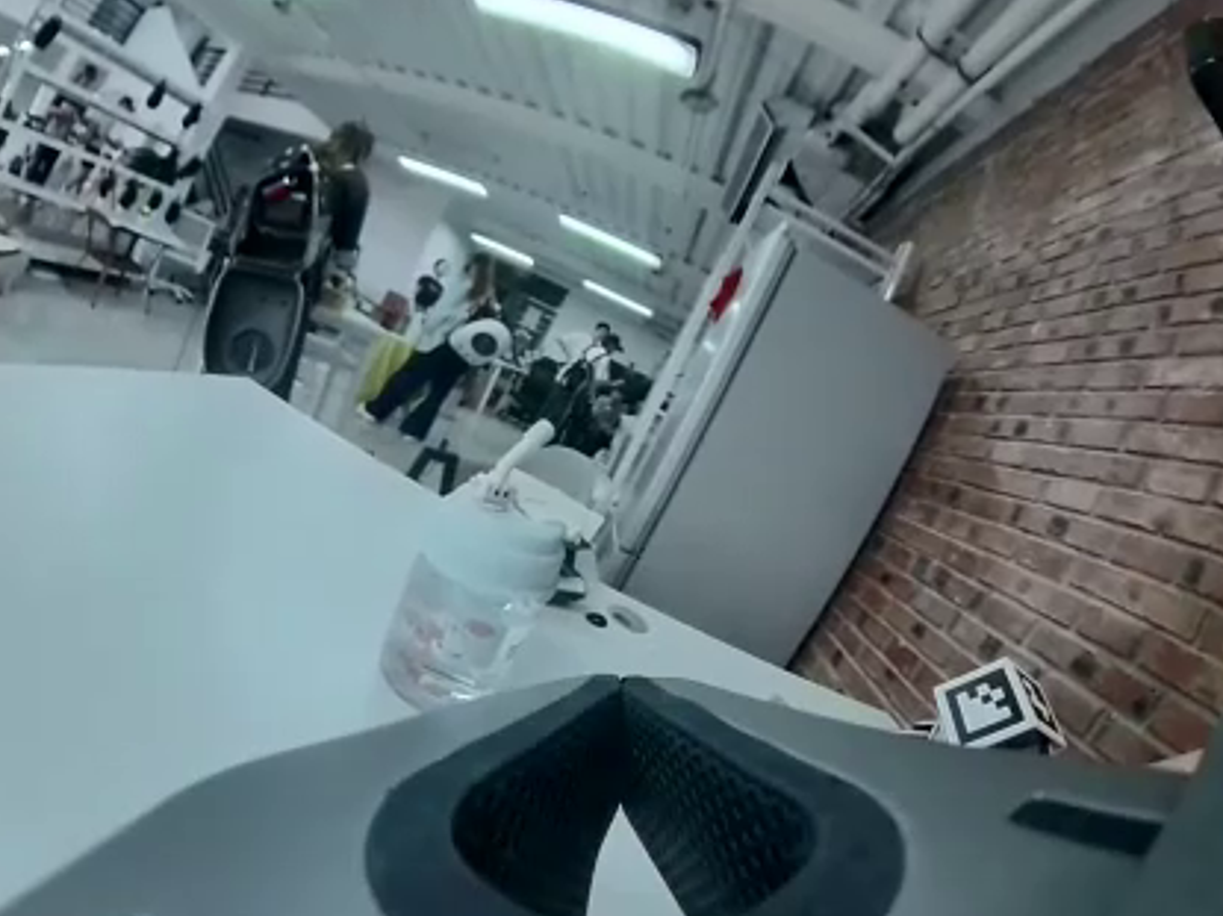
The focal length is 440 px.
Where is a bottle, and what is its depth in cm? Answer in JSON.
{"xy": [484, 572], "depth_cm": 24.4}
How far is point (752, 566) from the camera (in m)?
1.03
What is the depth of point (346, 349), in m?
2.33
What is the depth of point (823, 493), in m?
1.01
